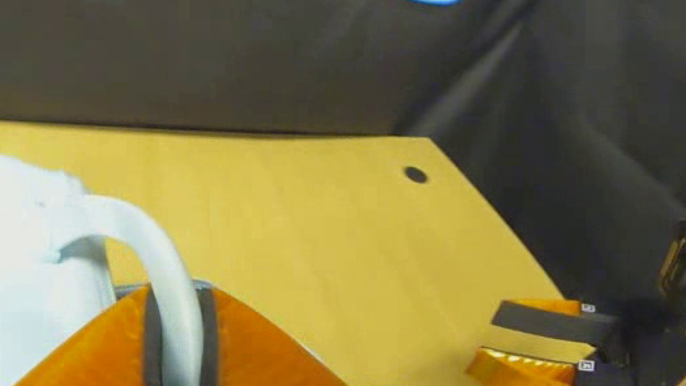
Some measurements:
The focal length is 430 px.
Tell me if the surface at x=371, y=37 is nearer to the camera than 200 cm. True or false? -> True.
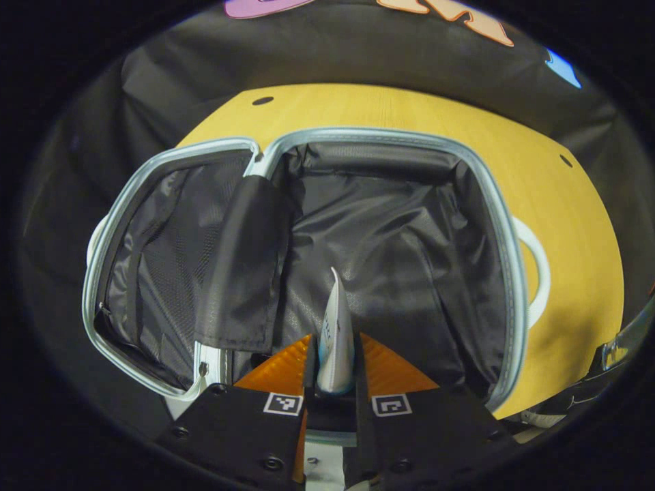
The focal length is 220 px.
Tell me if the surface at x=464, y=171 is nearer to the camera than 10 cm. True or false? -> False.
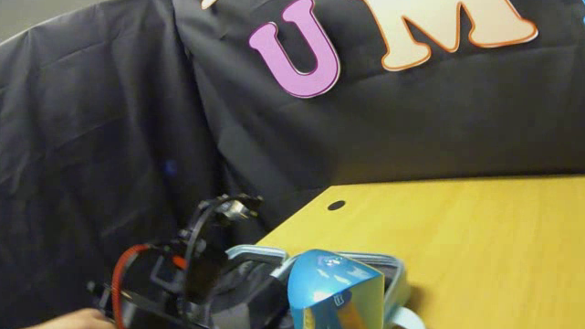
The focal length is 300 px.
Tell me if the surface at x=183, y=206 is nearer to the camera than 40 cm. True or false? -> False.
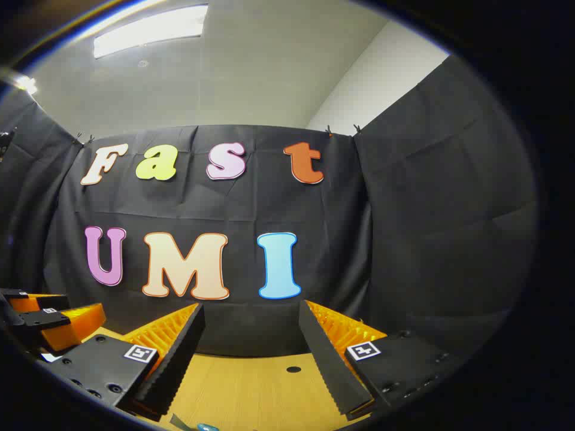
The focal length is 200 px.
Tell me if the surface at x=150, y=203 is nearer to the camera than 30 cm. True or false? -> False.
